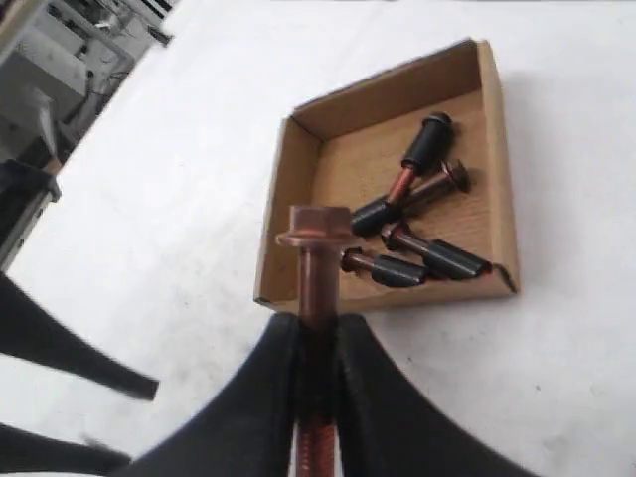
Where along the depth axis is the spot at (58, 208), counting from the camera?
Approximately 64.7 centimetres.
From the camera's viewpoint, is the spot at (562, 339) closer in than the spot at (429, 312)?
yes
Which one is closer up, the spot at (339, 134) or the bolt at (315, 238)?
I'd say the bolt at (315, 238).
Could you estimate how far the spot at (51, 119) is from the camera?
I'd estimate 174.7 centimetres.
Give the 3D distance separating the bolt at (315, 238) and the spot at (339, 134).
Around 28.3 centimetres, point to point.
Estimate how far the spot at (533, 75) lies from the spot at (429, 312) in the physical scene.
I'd say 16.7 centimetres.
What distance is the spot at (214, 334) from the camera at?
About 37.4 centimetres from the camera.
Give me the direct distance from the spot at (214, 334) to the spot at (58, 208).
Estimated: 39.2 centimetres.
